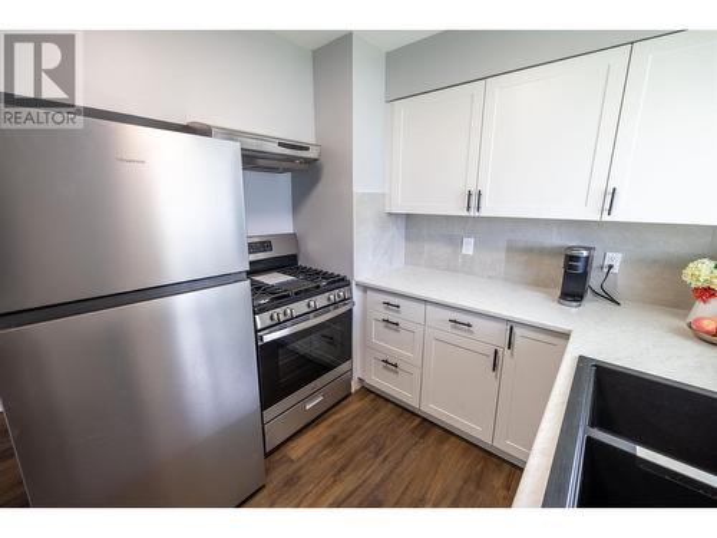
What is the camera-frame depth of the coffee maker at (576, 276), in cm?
152.6
